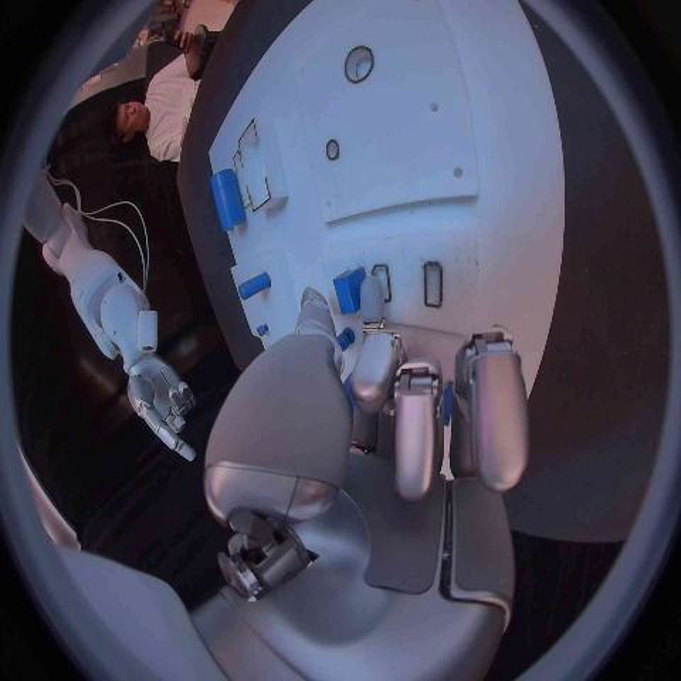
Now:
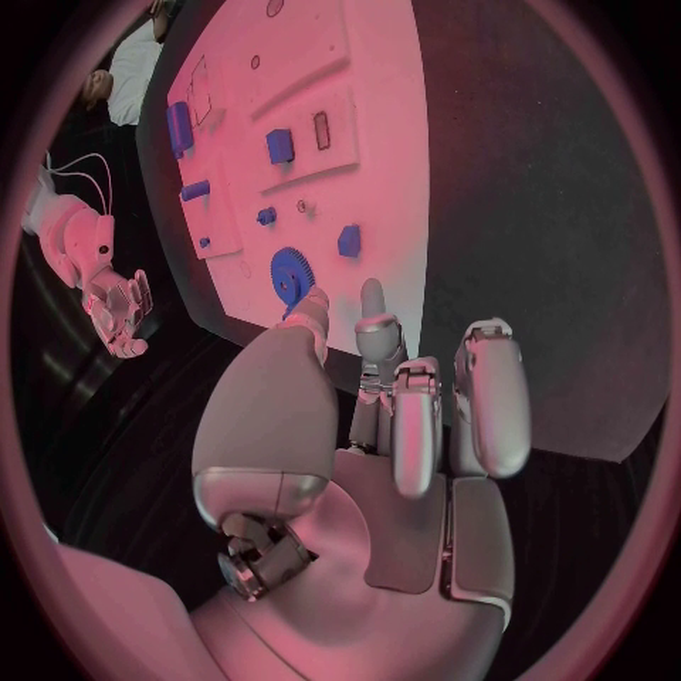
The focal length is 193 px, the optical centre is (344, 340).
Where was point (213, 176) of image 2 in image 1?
[273, 270]
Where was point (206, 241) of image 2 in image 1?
[264, 329]
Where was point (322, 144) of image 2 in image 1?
[433, 300]
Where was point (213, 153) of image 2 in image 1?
[272, 242]
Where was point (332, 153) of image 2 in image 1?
[443, 315]
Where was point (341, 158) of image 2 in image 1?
[454, 323]
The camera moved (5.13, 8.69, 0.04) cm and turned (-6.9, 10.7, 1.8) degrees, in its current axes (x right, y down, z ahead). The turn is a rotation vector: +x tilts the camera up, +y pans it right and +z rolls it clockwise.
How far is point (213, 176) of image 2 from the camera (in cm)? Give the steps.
Match in image 1: (273, 270)
Lens distortion: too large to triangulate
Depth by eye ~ 18.2 cm
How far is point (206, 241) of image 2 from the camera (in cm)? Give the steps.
Match in image 1: (264, 329)
Lens distortion: too large to triangulate
Depth by eye ~ 24.3 cm
